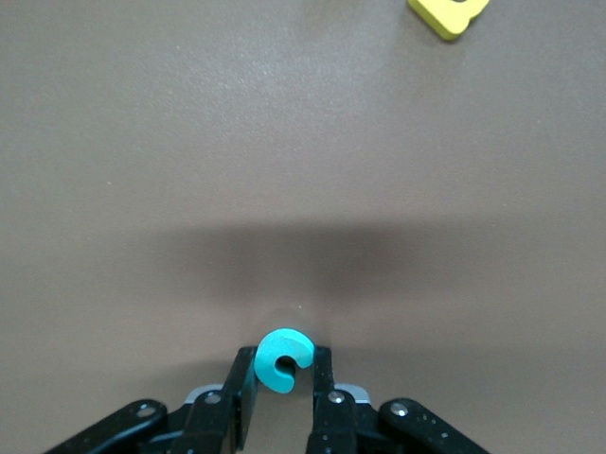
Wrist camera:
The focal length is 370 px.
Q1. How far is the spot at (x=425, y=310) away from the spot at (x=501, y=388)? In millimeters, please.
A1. 50

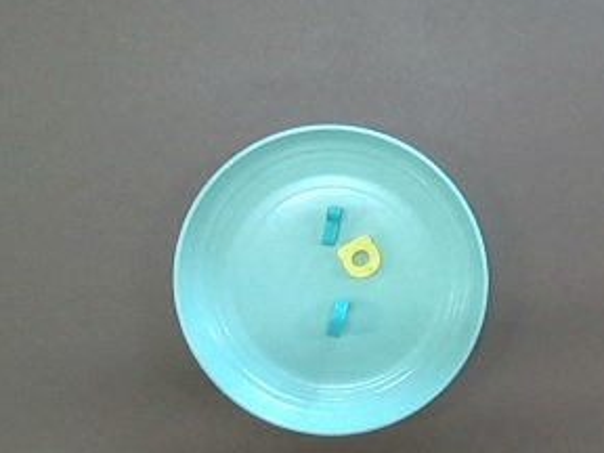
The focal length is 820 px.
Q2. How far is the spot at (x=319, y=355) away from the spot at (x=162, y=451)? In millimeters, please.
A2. 127

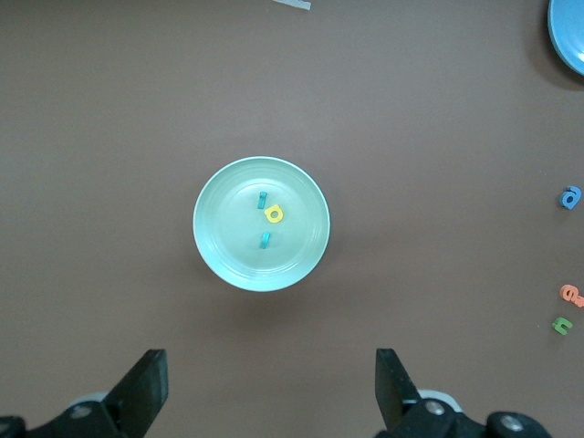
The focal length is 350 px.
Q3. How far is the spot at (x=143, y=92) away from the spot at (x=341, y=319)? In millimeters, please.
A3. 454

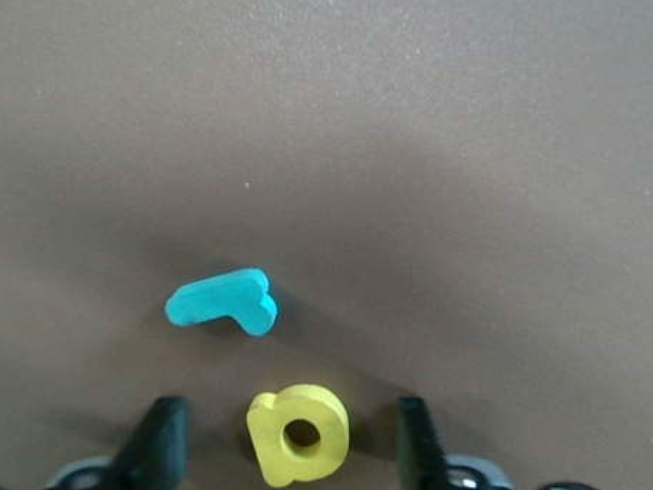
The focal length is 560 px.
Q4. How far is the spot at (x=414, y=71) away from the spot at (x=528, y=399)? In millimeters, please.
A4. 93

